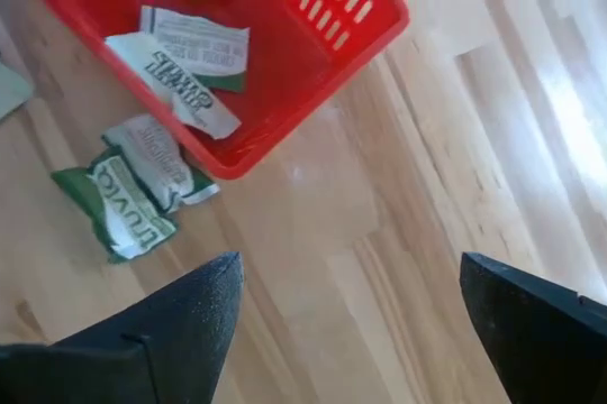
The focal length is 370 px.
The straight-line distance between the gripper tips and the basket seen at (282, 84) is 5 in.
